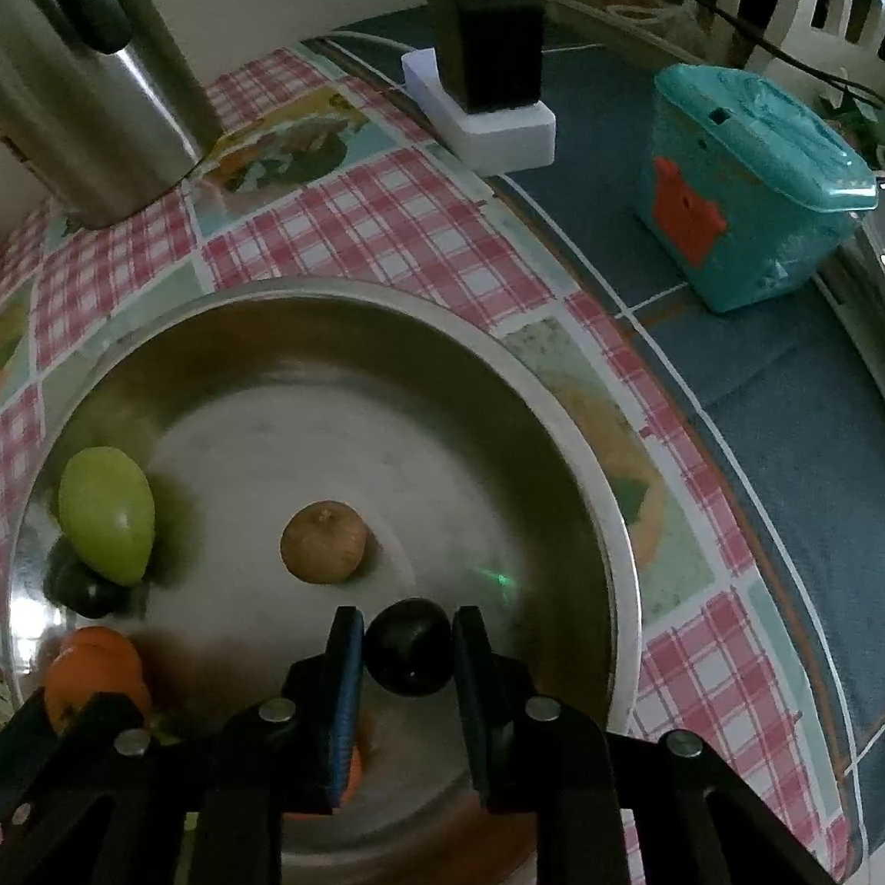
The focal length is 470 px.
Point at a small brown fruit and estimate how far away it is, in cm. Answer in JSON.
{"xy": [326, 535], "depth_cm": 13.4}
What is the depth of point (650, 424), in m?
0.15
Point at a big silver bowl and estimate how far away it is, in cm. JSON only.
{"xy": [266, 400], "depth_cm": 17.0}
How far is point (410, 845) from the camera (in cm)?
12.6
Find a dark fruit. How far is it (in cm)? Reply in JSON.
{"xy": [407, 646], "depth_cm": 11.5}
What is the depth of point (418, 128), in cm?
19.9
